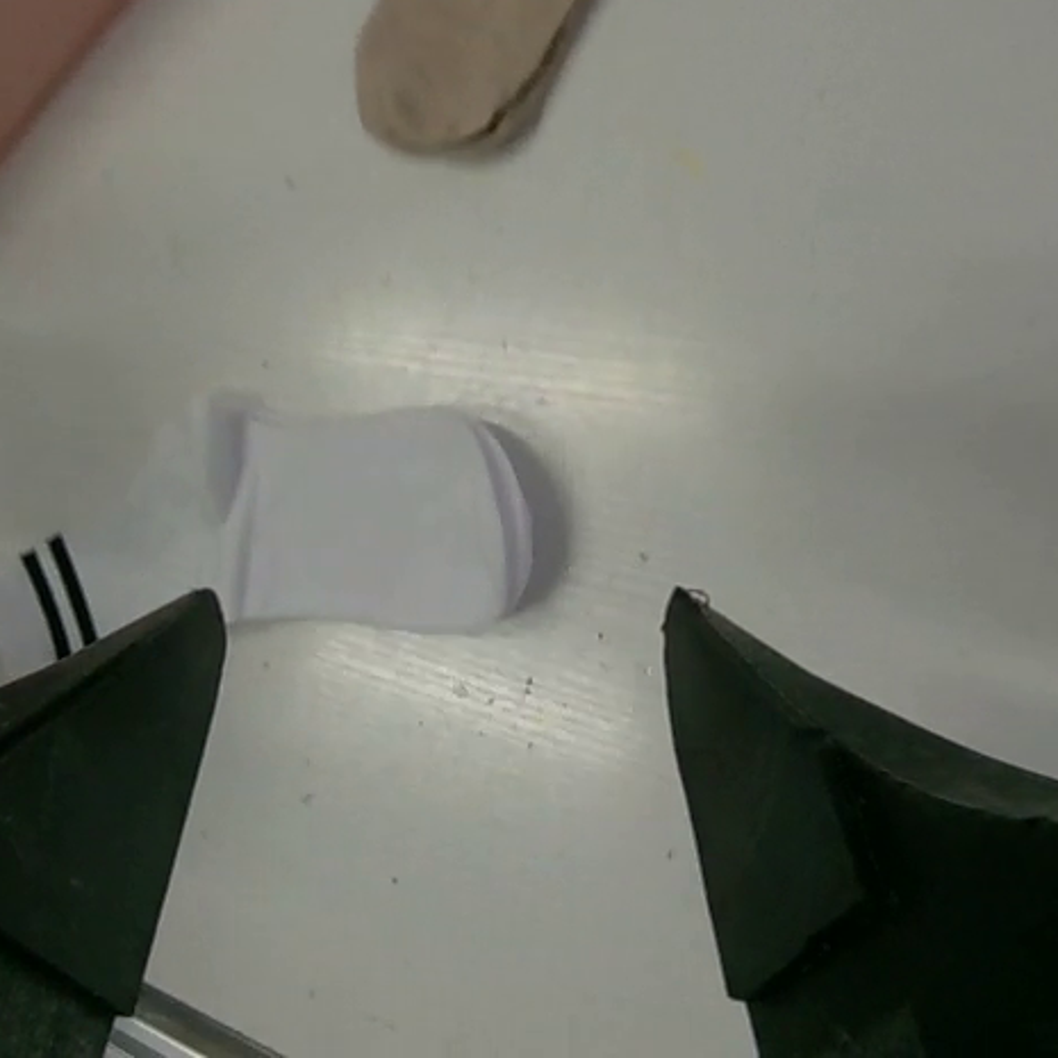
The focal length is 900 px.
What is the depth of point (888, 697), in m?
0.278
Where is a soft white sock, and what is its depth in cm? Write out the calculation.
Pixel: (378, 517)
Edges: (240, 402), (261, 617)
Size in the image = √((261 − 240)² + (617 − 402)²) = 216 px
Physical size ≈ 9.1 cm
Distance = focal length × physical size ÷ size in the image = 900 × 9.1 ÷ 216 = 37.9 cm
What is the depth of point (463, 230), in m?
0.339
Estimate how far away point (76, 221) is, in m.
0.420
